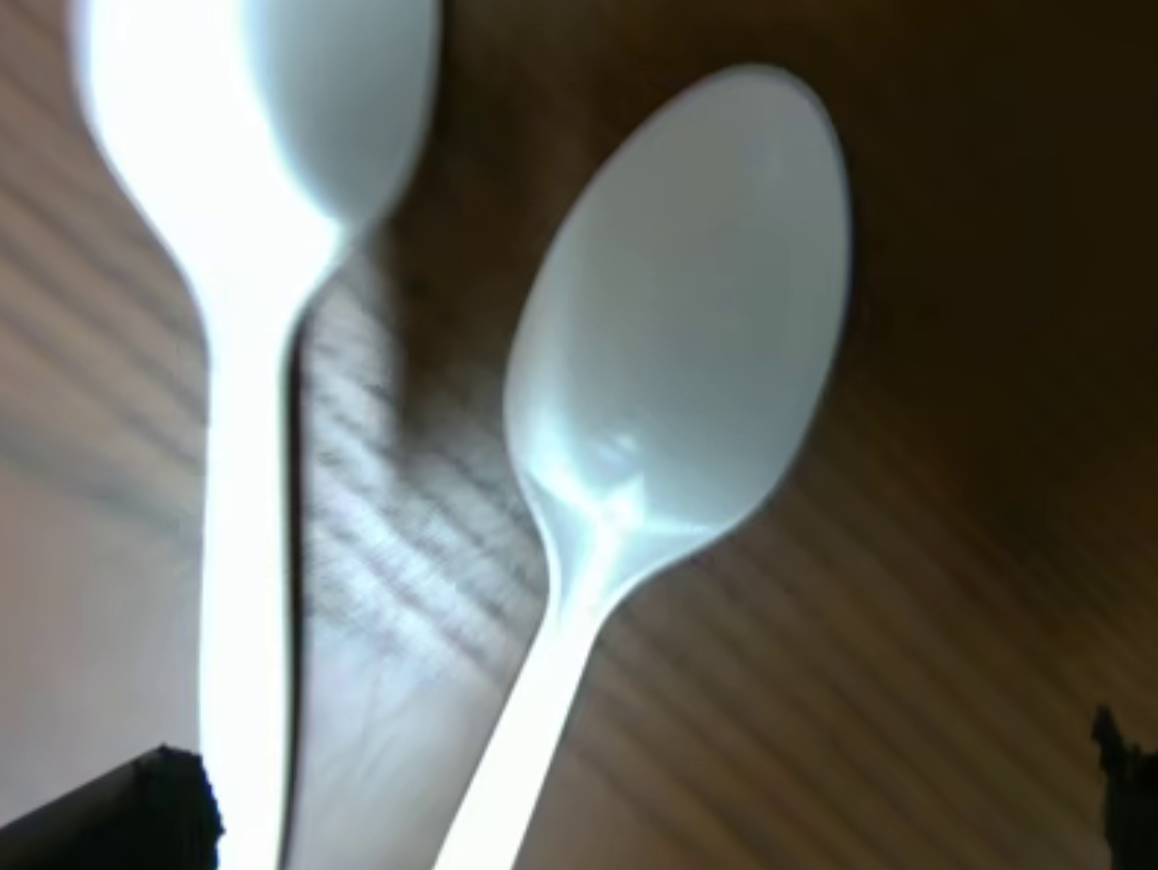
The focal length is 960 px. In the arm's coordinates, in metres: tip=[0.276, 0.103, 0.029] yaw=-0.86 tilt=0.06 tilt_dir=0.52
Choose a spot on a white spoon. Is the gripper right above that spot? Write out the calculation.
White spoon: at (680, 327)
Where the gripper would land: (642, 597)
Offset right in the picture ~ 0.004 m
Offset up in the picture ~ 0.039 m
Picture right, in the arm's axes = (cos(yaw), sin(yaw)) = (cos(-0.86), sin(-0.86)) = (0.652, -0.758)
Picture up, in the arm's axes = (-sin(yaw), cos(yaw)) = (0.758, 0.652)
Move = offset right * picture right + offset up * picture up = 0.004 * (0.652, -0.758) + 0.039 * (0.758, 0.652) = (0.032, 0.022) m
Target = tip + move = (0.276, 0.103) + (0.032, 0.022) = (0.308, 0.125) m
Length of the move = sqrt(0.032**2 + 0.022**2) = 0.039 m
Lined up (within 0.02 m)? 0.039 >= 0.02, so no
